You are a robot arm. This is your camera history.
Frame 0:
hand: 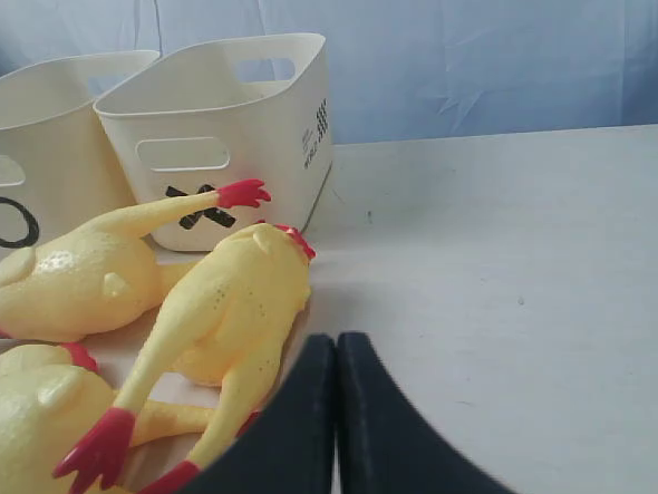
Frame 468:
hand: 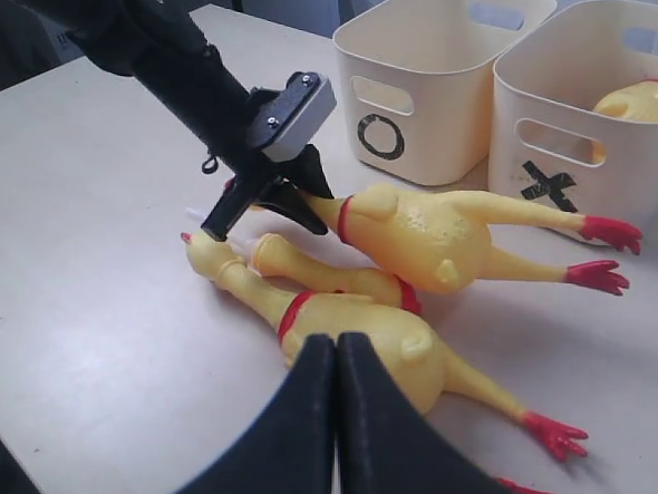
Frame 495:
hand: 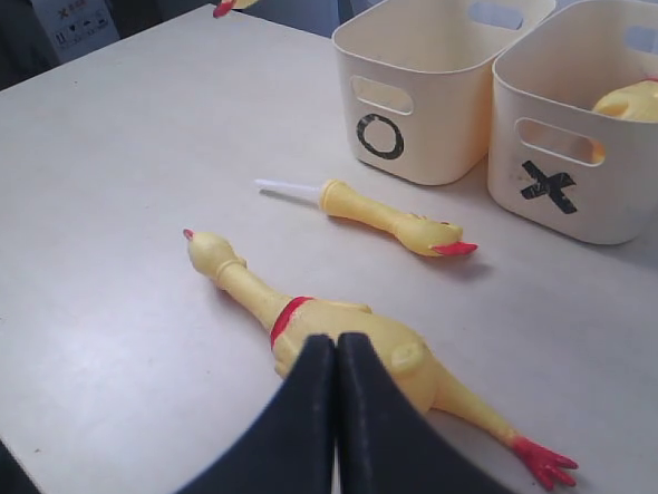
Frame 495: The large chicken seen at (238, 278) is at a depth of 484 millimeters.
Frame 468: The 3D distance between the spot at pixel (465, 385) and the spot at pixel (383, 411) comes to 354 millimeters.
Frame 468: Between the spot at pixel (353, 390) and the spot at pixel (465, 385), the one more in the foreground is the spot at pixel (353, 390).
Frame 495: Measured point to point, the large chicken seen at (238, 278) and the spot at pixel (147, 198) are 224 millimeters apart.
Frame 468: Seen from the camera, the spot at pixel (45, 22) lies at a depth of 1580 millimeters.
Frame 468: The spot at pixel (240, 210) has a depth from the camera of 427 millimeters.
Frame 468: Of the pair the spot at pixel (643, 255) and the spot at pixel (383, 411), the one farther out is the spot at pixel (643, 255).
